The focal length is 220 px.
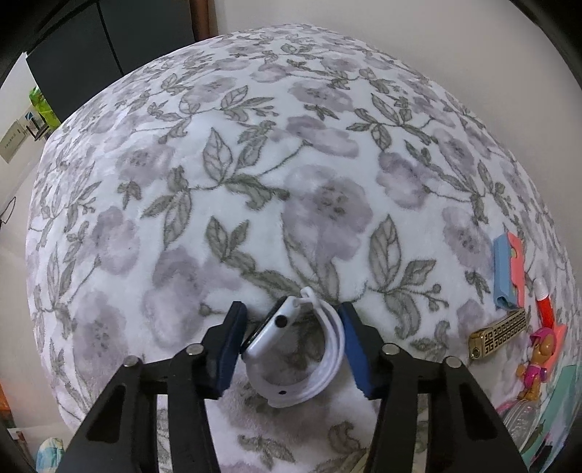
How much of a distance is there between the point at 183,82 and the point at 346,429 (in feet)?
1.309

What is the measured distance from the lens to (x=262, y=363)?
11.4 centimetres

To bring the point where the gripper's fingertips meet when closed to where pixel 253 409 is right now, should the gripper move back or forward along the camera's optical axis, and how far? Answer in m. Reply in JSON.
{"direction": "back", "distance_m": 0.027}

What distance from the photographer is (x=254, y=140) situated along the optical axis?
0.169 metres

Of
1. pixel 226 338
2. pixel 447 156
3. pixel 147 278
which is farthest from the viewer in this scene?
pixel 447 156

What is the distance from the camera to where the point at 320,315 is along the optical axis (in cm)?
11.2

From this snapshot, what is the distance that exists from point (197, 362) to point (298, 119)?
0.657 ft

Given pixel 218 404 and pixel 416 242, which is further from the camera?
pixel 416 242

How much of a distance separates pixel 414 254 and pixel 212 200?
0.147m

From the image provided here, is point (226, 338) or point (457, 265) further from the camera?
point (457, 265)

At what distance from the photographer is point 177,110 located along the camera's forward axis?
0.188 meters

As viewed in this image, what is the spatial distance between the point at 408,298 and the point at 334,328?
0.188 ft

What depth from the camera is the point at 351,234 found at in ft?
0.468

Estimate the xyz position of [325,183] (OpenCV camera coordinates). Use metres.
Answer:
(0.026, -0.048, 0.156)

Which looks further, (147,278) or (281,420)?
(147,278)

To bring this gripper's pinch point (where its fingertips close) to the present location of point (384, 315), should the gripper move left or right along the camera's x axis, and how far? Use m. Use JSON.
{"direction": "right", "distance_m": 0.059}

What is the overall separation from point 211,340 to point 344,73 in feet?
1.086

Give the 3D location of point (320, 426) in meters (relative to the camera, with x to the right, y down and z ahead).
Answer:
(0.018, 0.104, 0.101)

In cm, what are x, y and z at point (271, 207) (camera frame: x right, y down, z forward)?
(-1.2, -2.8, 14.7)

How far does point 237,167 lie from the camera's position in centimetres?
15.8

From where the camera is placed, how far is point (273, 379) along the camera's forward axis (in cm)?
11.1

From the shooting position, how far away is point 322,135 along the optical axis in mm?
175

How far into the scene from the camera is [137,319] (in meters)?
0.116

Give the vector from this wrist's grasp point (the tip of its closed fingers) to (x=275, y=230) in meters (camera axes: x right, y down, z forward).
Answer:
(-0.009, -0.047, 0.011)

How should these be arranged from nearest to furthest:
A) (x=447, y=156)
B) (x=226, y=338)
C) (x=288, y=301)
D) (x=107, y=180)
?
1. (x=226, y=338)
2. (x=288, y=301)
3. (x=107, y=180)
4. (x=447, y=156)

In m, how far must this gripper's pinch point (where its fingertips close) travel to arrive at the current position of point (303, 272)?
0.023

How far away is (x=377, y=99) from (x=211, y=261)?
253 mm
